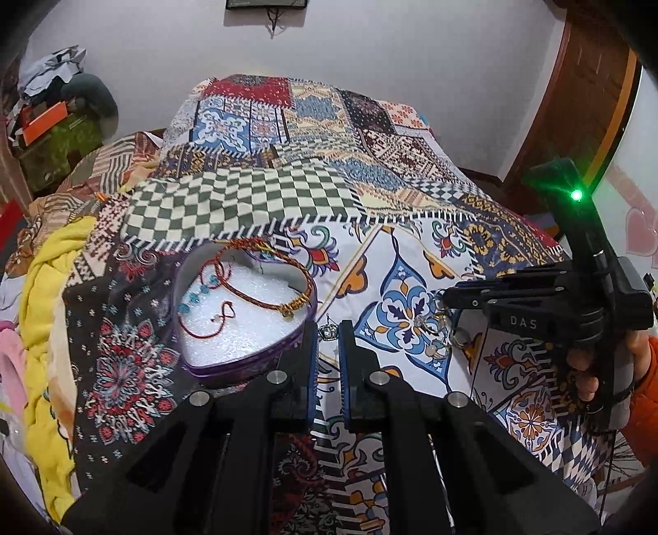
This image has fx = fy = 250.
Taking the spot at pixel column 536, row 306 as the closer one, how much farther is the spot at pixel column 201, row 69, in centimetres?
Answer:
Approx. 78.8 cm
Which of the two, the spot at pixel column 345, row 62 or the spot at pixel column 161, row 360, is further from the camera?
Answer:
The spot at pixel column 345, row 62
Range to the spot at pixel column 402, row 278, in centimetres?
Answer:
Approx. 21.6 cm
What's the range from the camera to the spot at pixel column 258, row 126, in centimetres?
Answer:
Approx. 49.3 cm
what is distance of the spot at pixel column 390, row 158 to the camera
[centimetres]
Answer:
Approx. 54.4 cm
